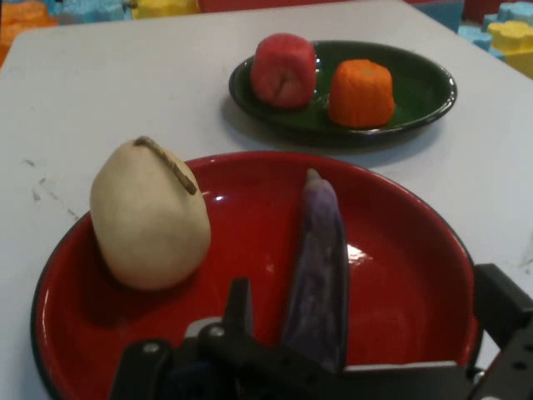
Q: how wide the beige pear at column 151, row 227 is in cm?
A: 6.2 centimetres
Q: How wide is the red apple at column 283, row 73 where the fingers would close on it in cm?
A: 6.2 centimetres
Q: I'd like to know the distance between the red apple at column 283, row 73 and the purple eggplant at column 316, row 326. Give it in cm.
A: 30.8 centimetres
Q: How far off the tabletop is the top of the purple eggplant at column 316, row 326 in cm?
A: 4.2 centimetres
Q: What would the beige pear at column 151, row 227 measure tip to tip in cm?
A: 8.7 centimetres
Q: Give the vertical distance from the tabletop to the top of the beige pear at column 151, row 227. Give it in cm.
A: 9.2 centimetres
